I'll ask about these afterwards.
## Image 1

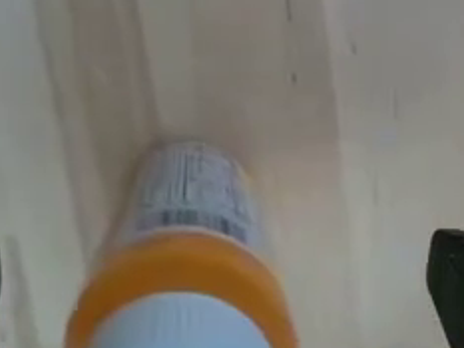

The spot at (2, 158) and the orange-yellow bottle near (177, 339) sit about 10.1 cm from each other.
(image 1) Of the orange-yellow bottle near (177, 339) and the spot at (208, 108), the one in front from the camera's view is the orange-yellow bottle near (177, 339).
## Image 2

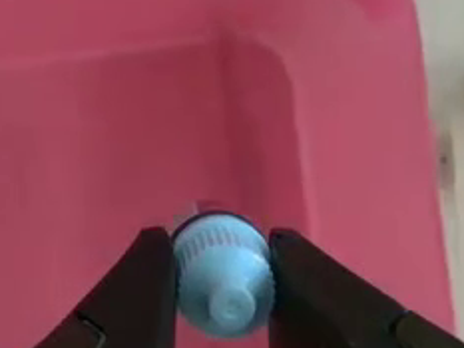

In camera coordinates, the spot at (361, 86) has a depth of 21.5 cm.
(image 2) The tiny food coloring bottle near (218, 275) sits 9.5 cm from the camera.
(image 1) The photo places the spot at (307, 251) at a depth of 17.2 cm.
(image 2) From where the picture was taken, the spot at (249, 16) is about 20.6 cm away.
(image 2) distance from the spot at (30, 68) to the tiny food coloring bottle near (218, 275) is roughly 12.4 cm
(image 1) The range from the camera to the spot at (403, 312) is 17.7 cm.
